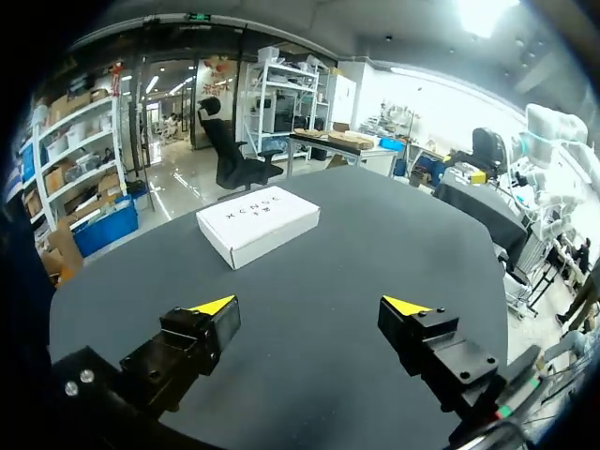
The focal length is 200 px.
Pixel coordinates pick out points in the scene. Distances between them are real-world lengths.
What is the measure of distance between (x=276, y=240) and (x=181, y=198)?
222.9 cm

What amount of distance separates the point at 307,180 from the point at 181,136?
16.701 feet

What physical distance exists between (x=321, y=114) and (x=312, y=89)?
65.5 centimetres

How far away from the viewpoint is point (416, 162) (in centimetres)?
356.8

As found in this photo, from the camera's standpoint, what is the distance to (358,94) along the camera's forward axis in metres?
3.56

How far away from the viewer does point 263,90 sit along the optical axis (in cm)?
219.1

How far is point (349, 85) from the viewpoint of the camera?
326.5 centimetres

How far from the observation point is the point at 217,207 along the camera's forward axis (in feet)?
1.20

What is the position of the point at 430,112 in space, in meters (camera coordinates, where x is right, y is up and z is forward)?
(2.789, 2.740, 3.252)

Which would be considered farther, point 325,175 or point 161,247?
point 325,175

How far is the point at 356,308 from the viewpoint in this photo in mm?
252

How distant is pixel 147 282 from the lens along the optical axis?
23.0cm

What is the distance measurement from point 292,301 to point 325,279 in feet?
0.21

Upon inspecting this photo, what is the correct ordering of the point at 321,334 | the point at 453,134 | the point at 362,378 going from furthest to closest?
1. the point at 453,134
2. the point at 321,334
3. the point at 362,378

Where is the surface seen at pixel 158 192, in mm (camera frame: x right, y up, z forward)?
(-2016, 531, 2070)

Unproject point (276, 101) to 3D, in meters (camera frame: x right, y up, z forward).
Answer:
(-0.476, 1.917, 2.427)

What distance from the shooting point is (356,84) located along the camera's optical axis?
3.47 meters

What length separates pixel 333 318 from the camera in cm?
23.7

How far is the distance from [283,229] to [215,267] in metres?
0.13

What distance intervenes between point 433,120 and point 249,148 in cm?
398.9

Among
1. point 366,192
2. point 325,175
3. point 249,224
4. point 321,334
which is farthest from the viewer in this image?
point 325,175

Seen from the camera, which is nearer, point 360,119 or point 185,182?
point 185,182

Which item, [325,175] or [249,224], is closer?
[249,224]
